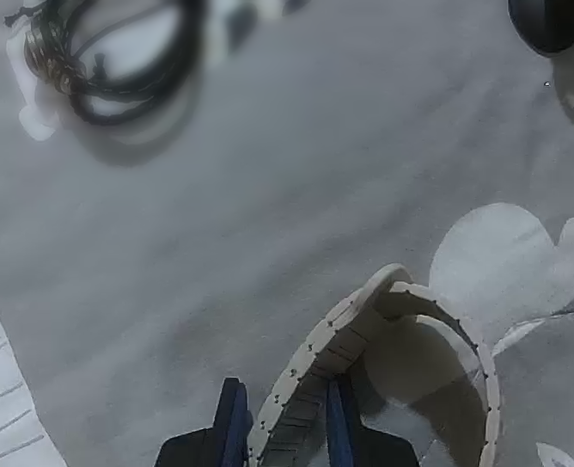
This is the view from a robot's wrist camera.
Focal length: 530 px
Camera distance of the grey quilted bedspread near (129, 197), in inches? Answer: 5.9 inches
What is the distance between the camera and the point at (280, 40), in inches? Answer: 6.2 inches
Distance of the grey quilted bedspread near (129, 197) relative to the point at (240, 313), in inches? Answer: 1.9 inches
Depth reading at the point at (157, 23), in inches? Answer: 6.6 inches
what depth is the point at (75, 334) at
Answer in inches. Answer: 5.5 inches
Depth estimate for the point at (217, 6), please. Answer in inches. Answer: 6.5 inches
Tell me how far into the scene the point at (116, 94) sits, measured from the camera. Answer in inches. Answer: 5.9 inches
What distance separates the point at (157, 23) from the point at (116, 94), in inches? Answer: 1.4 inches
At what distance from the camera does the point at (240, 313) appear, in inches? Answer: 5.4 inches
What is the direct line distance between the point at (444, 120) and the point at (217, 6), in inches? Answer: 3.3 inches
